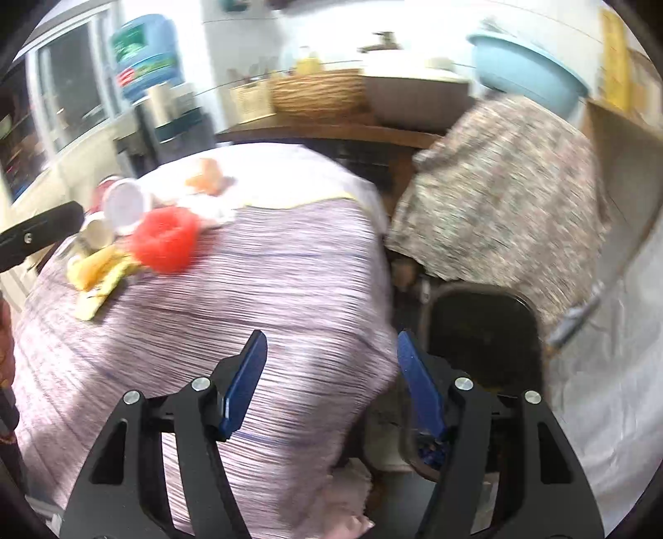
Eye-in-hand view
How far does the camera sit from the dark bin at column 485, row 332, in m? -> 0.406 metres
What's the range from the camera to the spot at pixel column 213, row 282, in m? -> 0.217 metres
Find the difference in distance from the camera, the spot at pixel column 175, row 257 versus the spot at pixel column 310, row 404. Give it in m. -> 0.076 metres
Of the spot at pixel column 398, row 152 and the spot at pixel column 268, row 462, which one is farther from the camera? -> the spot at pixel column 398, row 152
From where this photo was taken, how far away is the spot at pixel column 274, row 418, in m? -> 0.132 metres
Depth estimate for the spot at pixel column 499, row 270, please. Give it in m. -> 0.542 metres
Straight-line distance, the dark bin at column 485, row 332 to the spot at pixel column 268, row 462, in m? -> 0.437 metres
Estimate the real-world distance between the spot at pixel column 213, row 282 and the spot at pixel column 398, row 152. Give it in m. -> 0.512 metres
